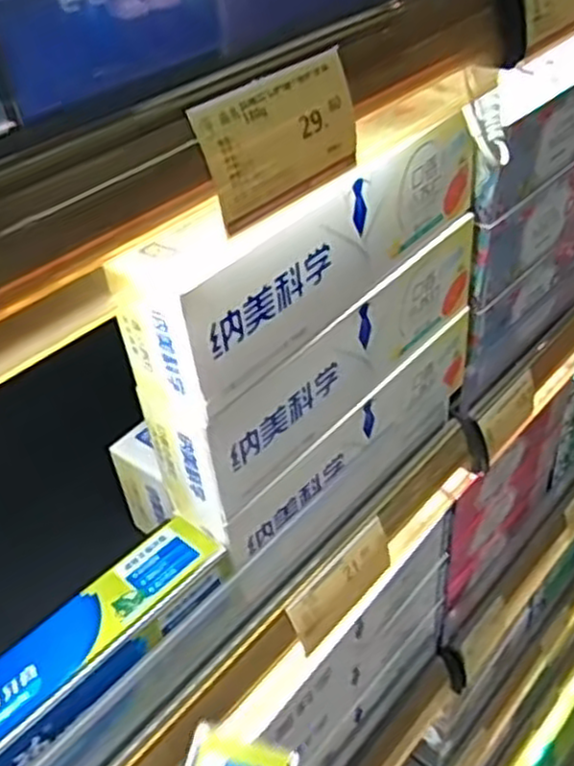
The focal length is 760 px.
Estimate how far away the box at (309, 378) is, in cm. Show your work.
Endpoints: (166, 490), (468, 288)
Physical size ≈ 17.7 cm
Size in the image = √((468 − 166)² + (490 − 288)²) = 363 px
Distance from the camera = focal length × physical size ÷ size in the image = 760 × 17.7 ÷ 363 = 37.1 cm
